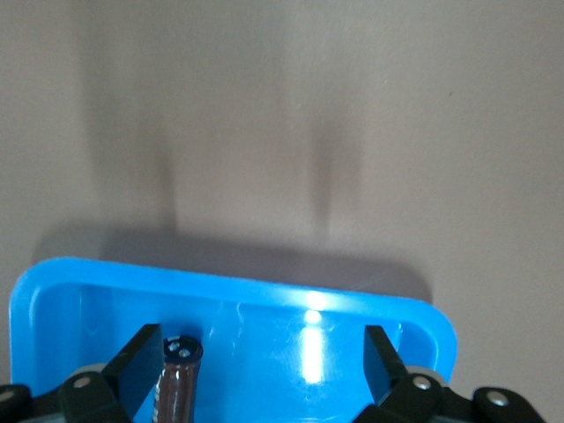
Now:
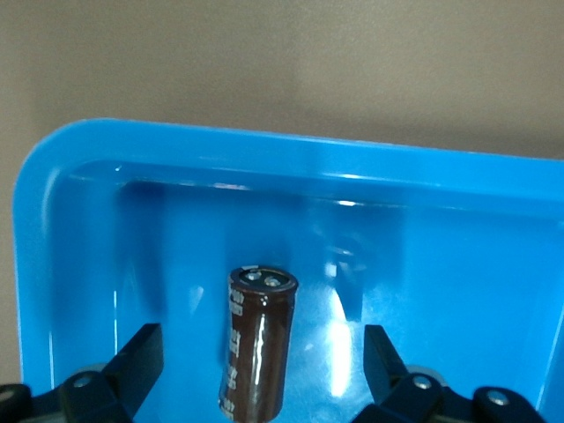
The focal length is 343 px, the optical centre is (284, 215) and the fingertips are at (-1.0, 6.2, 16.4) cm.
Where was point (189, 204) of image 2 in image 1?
[131, 296]
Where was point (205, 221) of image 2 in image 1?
[143, 306]
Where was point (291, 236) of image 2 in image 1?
[202, 316]
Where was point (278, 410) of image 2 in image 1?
out of view
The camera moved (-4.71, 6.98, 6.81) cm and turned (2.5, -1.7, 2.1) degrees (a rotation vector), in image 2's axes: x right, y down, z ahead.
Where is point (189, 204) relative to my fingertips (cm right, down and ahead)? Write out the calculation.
Match in image 1: (131, 296)
Lens distortion: small
With the camera's turn undone = (131, 296) rotated by (-2.5, 1.7, -2.1) degrees = (145, 316)
Parallax in y = 316 - 204 = 112 px
Pixels from centre = 316 - 215 = 101 px
Depth = (focal length * move down - pixels from centre * move ahead) / parallax = (343 * 6.98 - 101 * 6.81) / 112 = (2394.14 - 687.81) / 112 = 1706.33 / 112 = 15.2 cm
Right of the camera = (x - centre x) * depth / focal length = (189 - 284) * 15.2 / 343 = -4.2 cm
Down from the camera = (y - centre y) * depth / focal length = (204 - 215) * 15.2 / 343 = -0.5 cm
Offset = (right, down, depth) - fingertips = (-4.2, -0.5, 15.2) - (-1.0, 6.2, 16.4) = (-3.2, -6.7, -1.2) cm
Would the fingertips close on that exact spot? no
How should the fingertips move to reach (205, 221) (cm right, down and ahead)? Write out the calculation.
Match in image 1: (143, 306)
Lens distortion: small
With the camera's turn undone = (143, 306) rotated by (-2.5, 1.7, -2.1) degrees = (157, 326)
Parallax in y = 326 - 221 = 105 px
Pixels from centre = 326 - 215 = 111 px
Depth = (focal length * move down - pixels from centre * move ahead) / parallax = (343 * 6.98 - 111 * 6.81) / 105 = (2394.14 - 755.91) / 105 = 1638.23 / 105 = 15.6 cm
Right of the camera = (x - centre x) * depth / focal length = (205 - 284) * 15.6 / 343 = -3.6 cm
Down from the camera = (y - centre y) * depth / focal length = (221 - 215) * 15.6 / 343 = 0.3 cm
Offset = (right, down, depth) - fingertips = (-3.6, 0.3, 15.6) - (-1.0, 6.2, 16.4) = (-2.6, -5.9, -0.8) cm
Would the fingertips close on that exact spot? no
